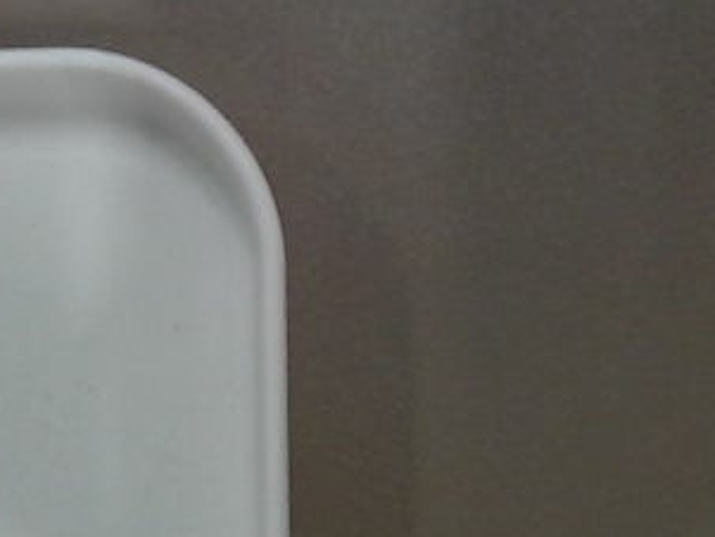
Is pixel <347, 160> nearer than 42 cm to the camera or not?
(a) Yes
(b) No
a
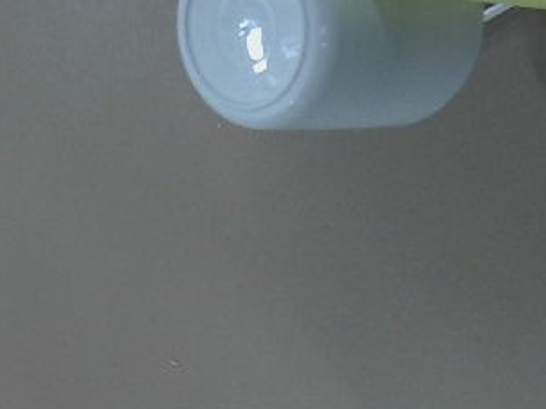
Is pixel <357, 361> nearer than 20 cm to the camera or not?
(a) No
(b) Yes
a
